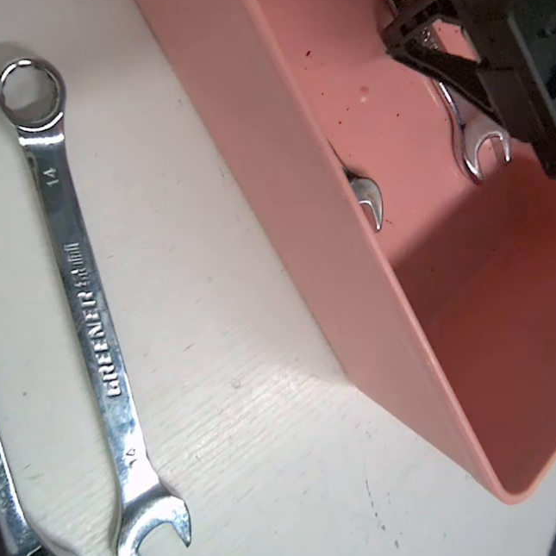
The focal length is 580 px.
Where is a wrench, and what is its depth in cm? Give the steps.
Pixel: (31, 83)
Opposite edges: (29, 58), (151, 531)
Size in pixels = √((151 - 29)² + (531 - 58)²) = 488 px
Real size ≈ 16.1 cm
Distance = focal length × real size / size in pixels = 580 × 16.1 / 488 = 19.1 cm
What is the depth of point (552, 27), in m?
0.16
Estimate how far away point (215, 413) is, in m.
0.23
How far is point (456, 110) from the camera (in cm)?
27.5
